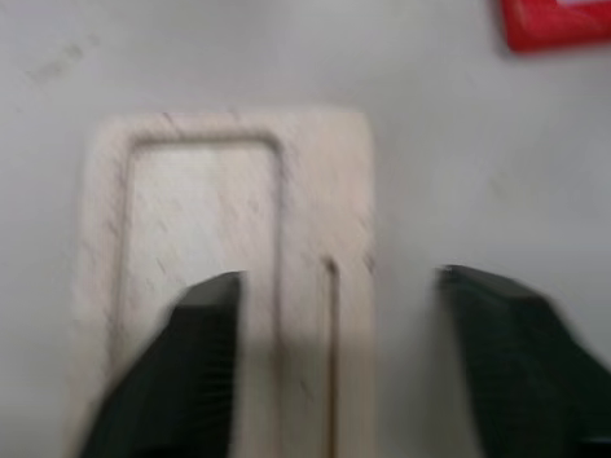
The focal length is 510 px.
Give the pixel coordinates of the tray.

column 231, row 206

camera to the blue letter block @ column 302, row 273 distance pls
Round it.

No blue letter block in this image.

